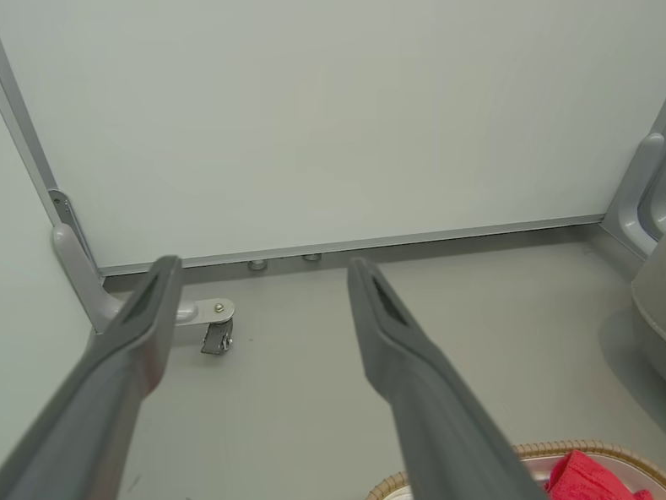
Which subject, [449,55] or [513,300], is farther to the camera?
[513,300]

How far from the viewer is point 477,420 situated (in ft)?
0.253

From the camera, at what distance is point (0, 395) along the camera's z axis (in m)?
0.321

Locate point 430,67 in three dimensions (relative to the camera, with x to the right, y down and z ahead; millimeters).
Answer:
(130, -249, 589)

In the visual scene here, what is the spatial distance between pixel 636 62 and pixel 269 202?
57.6 centimetres

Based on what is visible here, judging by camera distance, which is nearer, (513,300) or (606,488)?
(606,488)

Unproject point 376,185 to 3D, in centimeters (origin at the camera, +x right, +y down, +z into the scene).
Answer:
(6.9, -10.4, 68.7)

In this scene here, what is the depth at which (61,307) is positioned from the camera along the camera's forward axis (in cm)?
45.9

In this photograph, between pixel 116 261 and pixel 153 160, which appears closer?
pixel 153 160

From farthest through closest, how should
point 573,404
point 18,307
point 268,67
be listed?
point 573,404 → point 268,67 → point 18,307

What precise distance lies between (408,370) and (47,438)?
0.066m

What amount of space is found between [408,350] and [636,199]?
2.975ft

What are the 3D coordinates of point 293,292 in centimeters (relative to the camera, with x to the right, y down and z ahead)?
(-7.2, 7.7, 75.2)

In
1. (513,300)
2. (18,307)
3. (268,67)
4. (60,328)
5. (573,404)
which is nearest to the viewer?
(18,307)

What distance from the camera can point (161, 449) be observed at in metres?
0.511

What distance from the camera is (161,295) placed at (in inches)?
3.44

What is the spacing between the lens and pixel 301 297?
2.437ft

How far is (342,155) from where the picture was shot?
0.636 m

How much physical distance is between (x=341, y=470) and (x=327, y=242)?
0.360 meters

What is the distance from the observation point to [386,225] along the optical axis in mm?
745

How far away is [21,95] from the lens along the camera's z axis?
17.90 inches

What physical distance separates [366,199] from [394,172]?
60mm

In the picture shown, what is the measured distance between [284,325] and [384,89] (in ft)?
1.286
